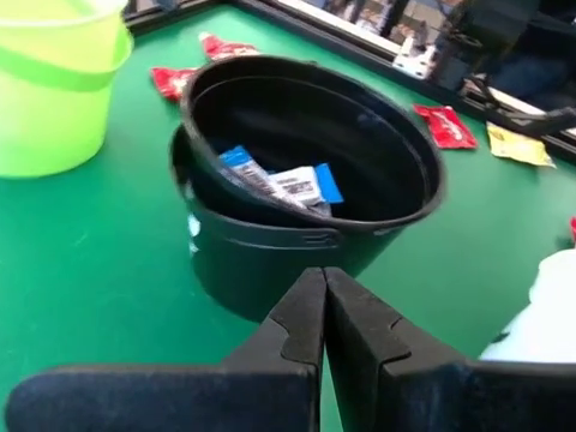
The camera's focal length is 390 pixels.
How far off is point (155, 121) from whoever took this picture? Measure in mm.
359 mm
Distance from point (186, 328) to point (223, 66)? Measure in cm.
15.5 cm
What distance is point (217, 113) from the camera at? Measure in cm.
24.2 cm
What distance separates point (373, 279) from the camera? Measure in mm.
298 mm
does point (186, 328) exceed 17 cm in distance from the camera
yes
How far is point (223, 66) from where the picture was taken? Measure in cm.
22.6 cm
